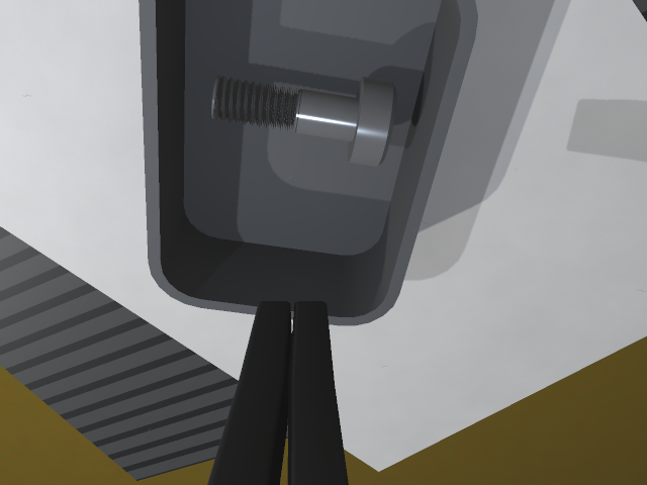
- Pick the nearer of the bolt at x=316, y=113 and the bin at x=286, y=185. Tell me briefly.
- The bolt is closest.
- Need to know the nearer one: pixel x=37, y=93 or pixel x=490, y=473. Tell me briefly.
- pixel x=37, y=93
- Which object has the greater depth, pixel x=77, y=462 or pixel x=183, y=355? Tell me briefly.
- Farther: pixel x=77, y=462
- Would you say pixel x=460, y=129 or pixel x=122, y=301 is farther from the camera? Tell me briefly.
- Pixel x=122, y=301, I'd say.
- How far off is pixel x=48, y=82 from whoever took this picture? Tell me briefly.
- About 29.1cm from the camera.
